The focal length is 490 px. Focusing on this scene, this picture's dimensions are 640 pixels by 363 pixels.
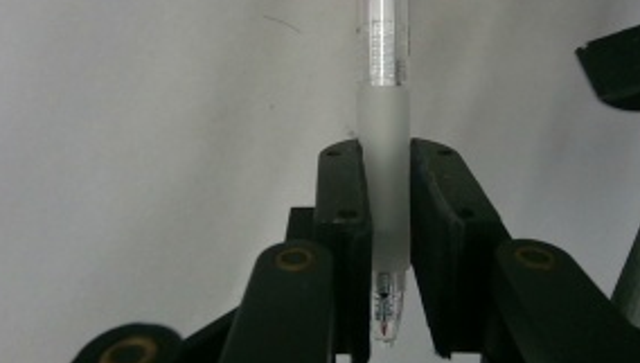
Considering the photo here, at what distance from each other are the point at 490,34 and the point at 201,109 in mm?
112

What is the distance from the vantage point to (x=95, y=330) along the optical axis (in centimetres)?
17.5

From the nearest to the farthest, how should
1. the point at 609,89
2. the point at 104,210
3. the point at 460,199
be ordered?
1. the point at 460,199
2. the point at 609,89
3. the point at 104,210

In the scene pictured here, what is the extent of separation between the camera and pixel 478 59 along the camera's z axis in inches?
7.09

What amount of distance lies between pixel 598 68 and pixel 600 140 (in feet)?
0.240

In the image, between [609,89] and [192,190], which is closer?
[609,89]

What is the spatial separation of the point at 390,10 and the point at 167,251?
123 millimetres

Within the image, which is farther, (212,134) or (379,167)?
(212,134)

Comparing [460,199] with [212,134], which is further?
[212,134]

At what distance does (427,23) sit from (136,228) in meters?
0.130

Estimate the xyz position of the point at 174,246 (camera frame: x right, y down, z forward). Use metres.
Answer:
(-0.051, 0.023, 0.176)

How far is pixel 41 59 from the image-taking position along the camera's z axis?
17.8 centimetres

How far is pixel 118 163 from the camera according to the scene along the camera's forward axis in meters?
0.177

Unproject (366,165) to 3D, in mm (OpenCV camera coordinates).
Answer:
(9, -3, 91)

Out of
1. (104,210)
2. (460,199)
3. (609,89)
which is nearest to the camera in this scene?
(460,199)

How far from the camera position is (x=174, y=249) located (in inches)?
6.94

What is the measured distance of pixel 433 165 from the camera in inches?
3.32

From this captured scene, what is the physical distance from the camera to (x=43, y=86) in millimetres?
178

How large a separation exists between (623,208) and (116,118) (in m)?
0.190

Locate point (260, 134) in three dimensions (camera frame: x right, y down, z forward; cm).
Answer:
(-2.1, -1.7, 17.8)

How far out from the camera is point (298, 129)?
0.585ft

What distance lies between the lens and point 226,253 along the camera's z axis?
17.6 centimetres

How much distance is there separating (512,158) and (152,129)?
13.3cm
